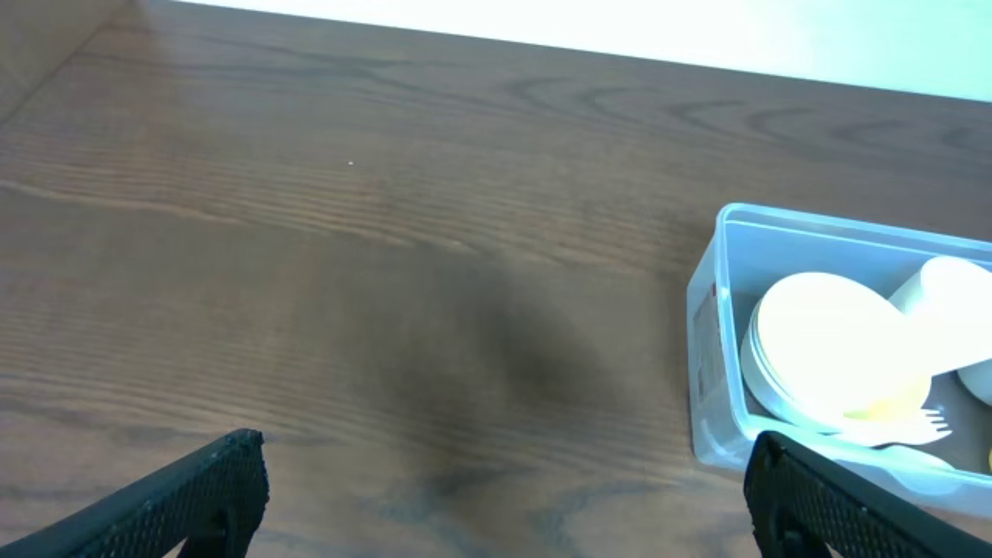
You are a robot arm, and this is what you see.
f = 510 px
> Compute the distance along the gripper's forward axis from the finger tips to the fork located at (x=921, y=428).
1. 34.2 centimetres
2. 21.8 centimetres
2
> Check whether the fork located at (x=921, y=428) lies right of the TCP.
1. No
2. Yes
2
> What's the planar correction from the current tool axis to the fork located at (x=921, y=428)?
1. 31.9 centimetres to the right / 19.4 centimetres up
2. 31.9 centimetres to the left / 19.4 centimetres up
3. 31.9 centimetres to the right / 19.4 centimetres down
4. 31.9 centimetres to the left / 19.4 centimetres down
3
